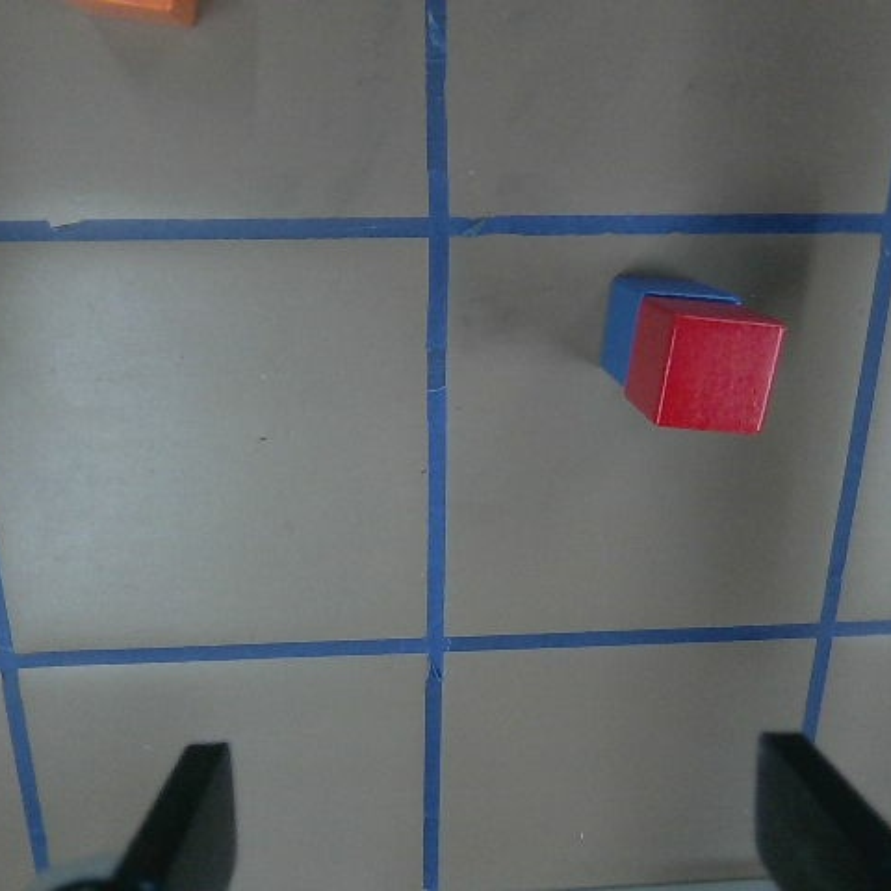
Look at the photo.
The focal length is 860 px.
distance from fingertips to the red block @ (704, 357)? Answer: around 23.7 centimetres
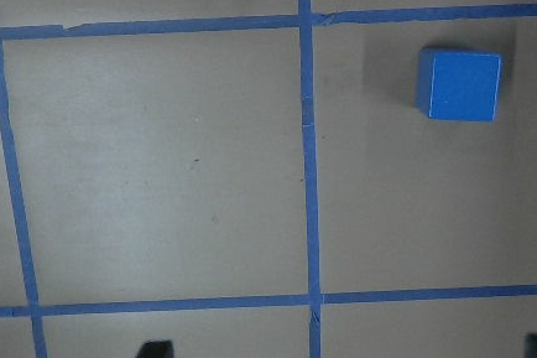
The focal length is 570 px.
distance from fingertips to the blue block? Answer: around 29.1 centimetres
